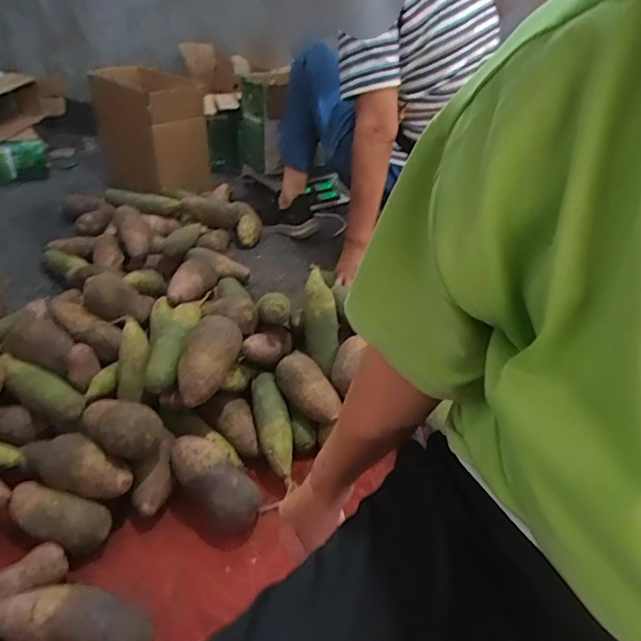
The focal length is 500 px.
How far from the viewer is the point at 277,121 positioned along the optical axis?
4.953 feet

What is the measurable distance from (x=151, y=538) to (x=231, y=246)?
832 mm

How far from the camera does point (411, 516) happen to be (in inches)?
13.72

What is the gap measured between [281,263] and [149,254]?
32.6 centimetres

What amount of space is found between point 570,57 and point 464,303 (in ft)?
0.39

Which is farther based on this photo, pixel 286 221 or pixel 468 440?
pixel 286 221

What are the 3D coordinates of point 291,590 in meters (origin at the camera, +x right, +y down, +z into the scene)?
(-0.017, 0.164, 0.306)

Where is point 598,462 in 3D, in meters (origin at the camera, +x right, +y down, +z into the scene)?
(0.111, 0.057, 0.201)

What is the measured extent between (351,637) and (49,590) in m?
0.45

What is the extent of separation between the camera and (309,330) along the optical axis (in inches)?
34.72

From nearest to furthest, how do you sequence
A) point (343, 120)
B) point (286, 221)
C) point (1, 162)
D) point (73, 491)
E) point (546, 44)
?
point (546, 44) < point (73, 491) < point (343, 120) < point (286, 221) < point (1, 162)

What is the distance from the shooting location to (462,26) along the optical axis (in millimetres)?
1013

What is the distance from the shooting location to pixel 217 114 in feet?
5.63

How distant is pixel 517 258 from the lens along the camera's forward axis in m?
0.24

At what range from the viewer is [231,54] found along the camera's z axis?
2.02 metres

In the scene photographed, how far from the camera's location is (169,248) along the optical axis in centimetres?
123.9

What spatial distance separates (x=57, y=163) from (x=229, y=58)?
779 mm

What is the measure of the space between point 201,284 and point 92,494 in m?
0.46

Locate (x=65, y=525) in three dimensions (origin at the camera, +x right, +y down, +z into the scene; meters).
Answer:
(-0.329, 0.264, 0.651)

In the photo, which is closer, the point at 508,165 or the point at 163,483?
the point at 508,165

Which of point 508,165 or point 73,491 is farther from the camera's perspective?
point 73,491

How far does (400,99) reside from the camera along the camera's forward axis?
39.69 inches

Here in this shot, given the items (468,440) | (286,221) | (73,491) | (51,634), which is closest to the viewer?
(468,440)
